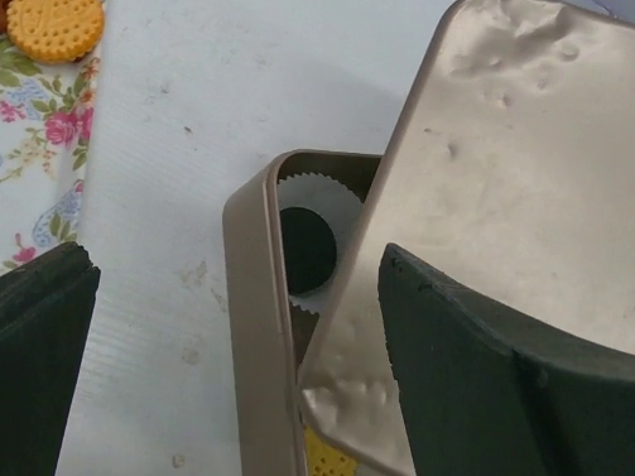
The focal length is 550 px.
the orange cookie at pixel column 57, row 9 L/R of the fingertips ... left
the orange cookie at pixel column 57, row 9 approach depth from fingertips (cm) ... 16
